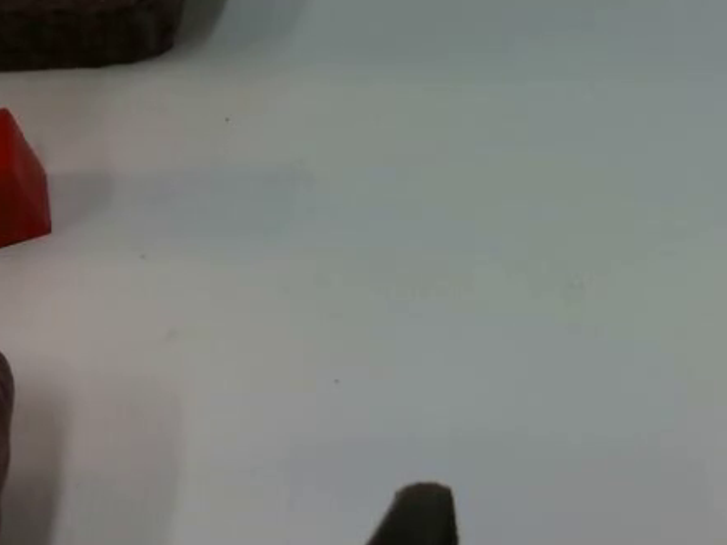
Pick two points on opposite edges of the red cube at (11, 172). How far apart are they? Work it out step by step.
Real size ≈ 6.7 cm
Edge pixels: (11, 113), (11, 244)
Apparent size = 244 - 113 = 131 px
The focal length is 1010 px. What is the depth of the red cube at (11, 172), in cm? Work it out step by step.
Distance = focal length × real size / apparent size = 1010 × 6.7 / 131 = 51.7 cm
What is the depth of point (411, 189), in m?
0.54
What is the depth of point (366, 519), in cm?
42.1
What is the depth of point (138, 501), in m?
0.43
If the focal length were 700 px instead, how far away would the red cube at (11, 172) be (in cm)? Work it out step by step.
Distance = focal length × real size / apparent size = 700 × 6.7 / 131 = 35.8 cm
